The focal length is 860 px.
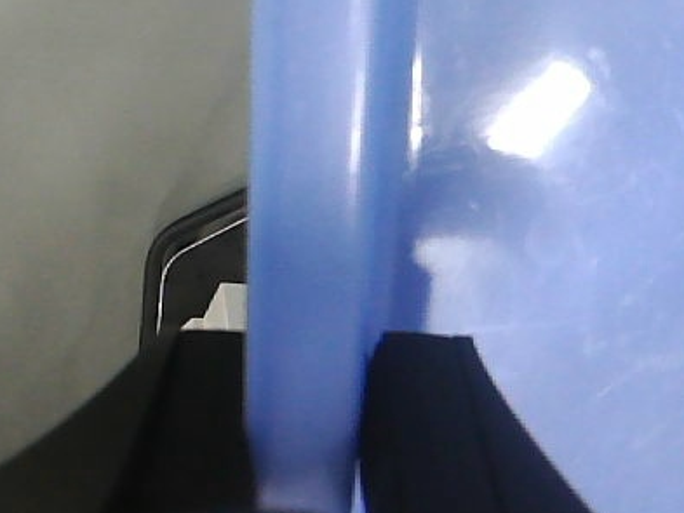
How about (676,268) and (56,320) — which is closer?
(676,268)

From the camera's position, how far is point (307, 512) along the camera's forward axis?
0.099 metres

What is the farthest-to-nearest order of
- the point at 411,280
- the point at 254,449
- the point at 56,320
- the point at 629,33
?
1. the point at 56,320
2. the point at 411,280
3. the point at 629,33
4. the point at 254,449

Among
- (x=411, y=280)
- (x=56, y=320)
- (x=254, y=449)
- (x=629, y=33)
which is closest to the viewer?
(x=254, y=449)

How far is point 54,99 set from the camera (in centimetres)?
93.8

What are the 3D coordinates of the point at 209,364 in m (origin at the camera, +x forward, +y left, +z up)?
(0.101, 0.015, -0.013)

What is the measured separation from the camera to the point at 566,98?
132 mm

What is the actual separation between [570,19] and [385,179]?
0.121ft

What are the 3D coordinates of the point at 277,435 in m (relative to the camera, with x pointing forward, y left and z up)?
(0.094, 0.007, -0.019)

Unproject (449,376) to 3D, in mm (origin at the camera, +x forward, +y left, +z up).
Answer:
(100, -12, -14)

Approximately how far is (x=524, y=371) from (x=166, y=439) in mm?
80

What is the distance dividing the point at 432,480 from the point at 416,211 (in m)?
0.080

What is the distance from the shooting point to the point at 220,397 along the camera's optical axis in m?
0.095

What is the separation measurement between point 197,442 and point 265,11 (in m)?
0.047

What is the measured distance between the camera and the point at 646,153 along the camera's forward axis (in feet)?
0.439

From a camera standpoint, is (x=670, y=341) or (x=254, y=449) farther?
(x=670, y=341)

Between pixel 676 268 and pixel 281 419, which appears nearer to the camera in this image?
pixel 281 419

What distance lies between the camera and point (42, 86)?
0.930m

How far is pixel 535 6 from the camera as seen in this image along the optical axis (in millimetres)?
129

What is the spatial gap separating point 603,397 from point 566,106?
0.050 metres

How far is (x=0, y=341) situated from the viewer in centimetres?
100.3

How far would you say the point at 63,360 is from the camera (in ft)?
3.420

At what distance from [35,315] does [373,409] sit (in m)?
0.986
